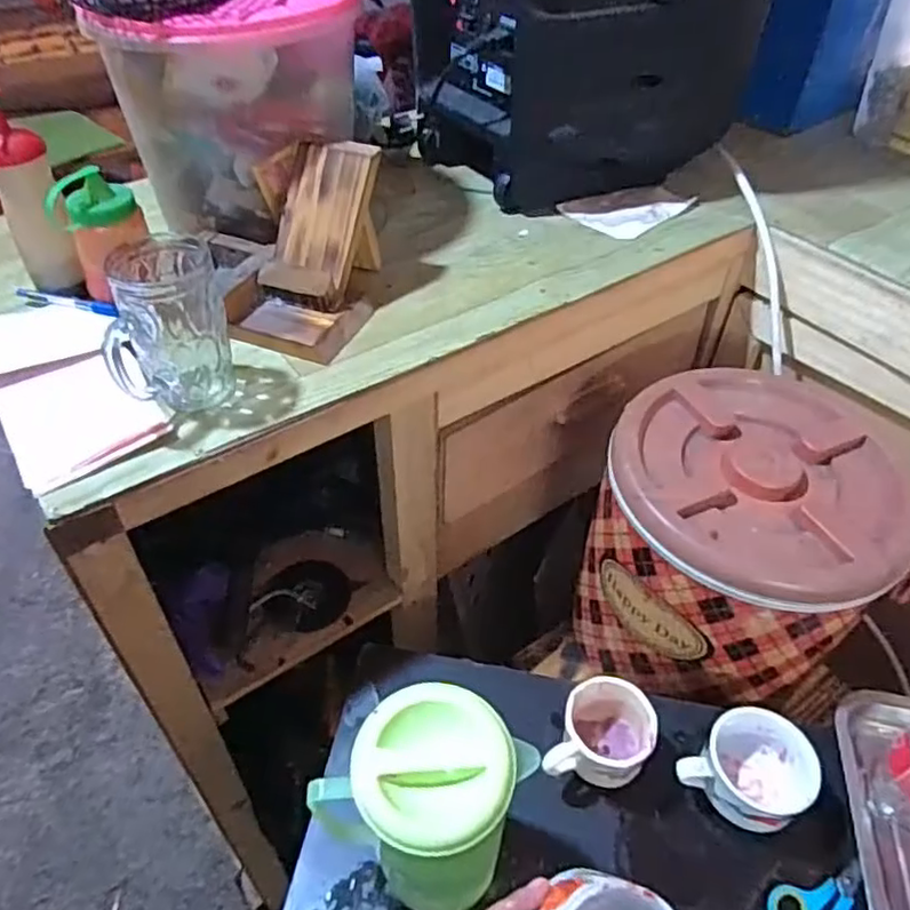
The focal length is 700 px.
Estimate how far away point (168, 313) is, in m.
0.516
